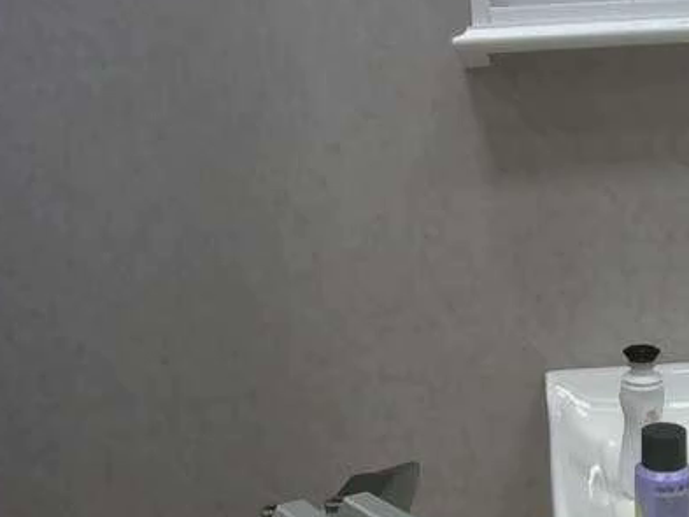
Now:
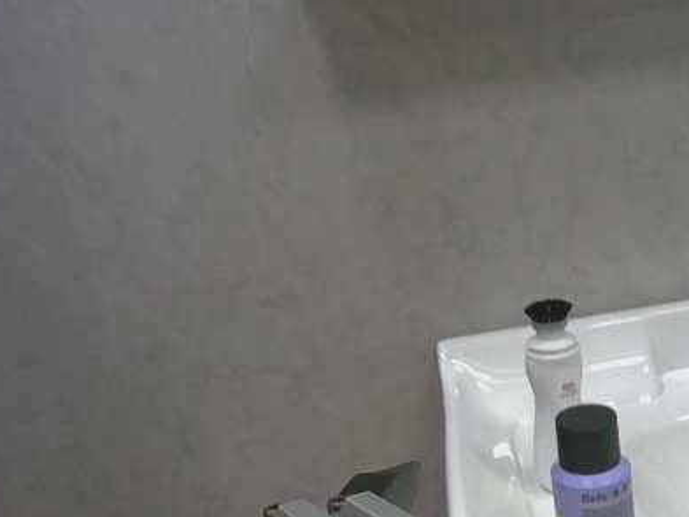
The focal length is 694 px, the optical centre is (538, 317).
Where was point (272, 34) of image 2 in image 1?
[446, 123]
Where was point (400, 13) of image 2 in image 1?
[544, 112]
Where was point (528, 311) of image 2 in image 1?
[625, 351]
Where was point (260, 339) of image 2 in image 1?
[407, 355]
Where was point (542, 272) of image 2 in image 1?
[637, 323]
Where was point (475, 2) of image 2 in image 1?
[604, 106]
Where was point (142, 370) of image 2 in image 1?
[316, 371]
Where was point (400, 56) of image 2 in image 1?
[541, 145]
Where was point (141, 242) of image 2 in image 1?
[329, 272]
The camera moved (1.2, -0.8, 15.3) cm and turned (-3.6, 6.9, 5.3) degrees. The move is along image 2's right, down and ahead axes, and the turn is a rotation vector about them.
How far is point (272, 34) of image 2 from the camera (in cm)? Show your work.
Same point in image 1: (446, 123)
Lens distortion: small
With the camera's turn undone = (446, 123) rotated by (3.6, -6.9, -5.3) degrees = (336, 83)
Disparity in x = 336 − 272 = 64 px
Pixels from centre = 336 − 538 = -202 px
Depth = (focal length × move right − pixels from centre × move ahead) ÷ disparity = (694 × 1.2 − (-202) × 15.3) ÷ 64 = (832.8 − (-3090.6)) ÷ 64 = 3923.4 ÷ 64 = 61.3 cm
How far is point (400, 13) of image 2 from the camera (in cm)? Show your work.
Same point in image 1: (544, 112)
Lens distortion: small
With the camera's turn undone = (544, 112) rotated by (3.6, -6.9, -5.3) degrees = (438, 66)
Disparity in y = 66 − 13 = 53 px
Pixels from centre = 66 − 317 = -251 px
Depth = (focal length × move down − pixels from centre × move ahead) ÷ disparity = (694 × (-0.8) − (-251) × 15.3) ÷ 53 = (-555.2 − (-3840.3)) ÷ 53 = 3285.1 ÷ 53 = 62.0 cm
